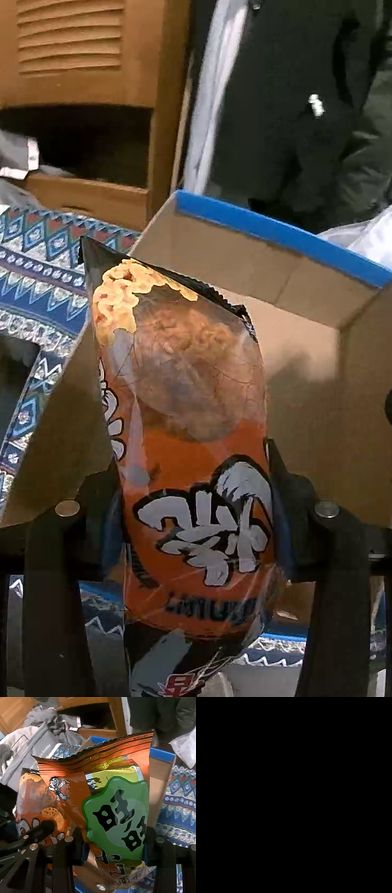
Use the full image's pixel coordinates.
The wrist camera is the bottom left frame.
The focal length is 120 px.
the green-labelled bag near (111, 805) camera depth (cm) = 7
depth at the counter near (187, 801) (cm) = 22
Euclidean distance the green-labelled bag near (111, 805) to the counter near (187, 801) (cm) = 26
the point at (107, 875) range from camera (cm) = 9
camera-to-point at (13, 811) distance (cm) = 44
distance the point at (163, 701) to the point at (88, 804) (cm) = 49
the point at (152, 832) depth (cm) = 9
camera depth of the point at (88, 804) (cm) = 7
